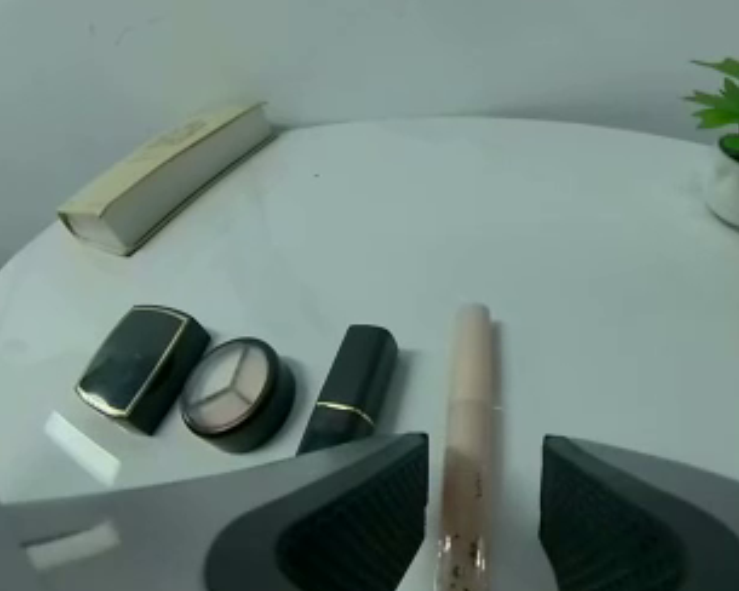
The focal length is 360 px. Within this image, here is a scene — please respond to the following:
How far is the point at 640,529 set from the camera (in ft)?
0.18

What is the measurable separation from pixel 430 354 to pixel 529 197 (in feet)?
0.43

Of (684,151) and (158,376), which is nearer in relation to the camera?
(158,376)

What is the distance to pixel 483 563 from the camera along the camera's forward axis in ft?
0.32

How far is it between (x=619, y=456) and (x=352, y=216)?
0.22 meters

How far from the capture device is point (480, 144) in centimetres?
28.4

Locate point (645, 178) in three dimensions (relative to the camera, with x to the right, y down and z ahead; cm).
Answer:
(18.7, -8.2, 19.6)

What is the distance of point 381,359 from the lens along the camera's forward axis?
148mm

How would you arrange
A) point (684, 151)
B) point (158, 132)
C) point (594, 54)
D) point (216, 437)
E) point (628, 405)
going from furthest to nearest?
1. point (158, 132)
2. point (594, 54)
3. point (684, 151)
4. point (216, 437)
5. point (628, 405)

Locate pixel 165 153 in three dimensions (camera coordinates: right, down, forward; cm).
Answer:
(-21.0, -13.5, 35.2)

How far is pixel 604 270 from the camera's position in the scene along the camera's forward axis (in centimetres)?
15.8

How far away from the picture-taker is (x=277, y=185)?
331mm

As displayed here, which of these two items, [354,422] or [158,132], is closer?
[354,422]

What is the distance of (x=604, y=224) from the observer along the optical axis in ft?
0.59

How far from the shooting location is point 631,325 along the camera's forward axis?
134 millimetres

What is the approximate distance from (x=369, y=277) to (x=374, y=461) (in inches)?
5.19

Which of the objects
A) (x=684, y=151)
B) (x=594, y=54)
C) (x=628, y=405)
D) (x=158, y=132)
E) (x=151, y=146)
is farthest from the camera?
(x=158, y=132)

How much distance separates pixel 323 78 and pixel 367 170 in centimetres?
15.8

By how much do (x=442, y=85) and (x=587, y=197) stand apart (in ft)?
0.67

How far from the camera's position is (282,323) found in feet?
0.67

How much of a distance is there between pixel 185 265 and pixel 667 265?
1.061 ft

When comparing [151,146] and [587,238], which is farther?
[151,146]

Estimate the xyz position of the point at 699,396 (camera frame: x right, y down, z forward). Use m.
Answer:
(0.124, 0.043, 0.103)
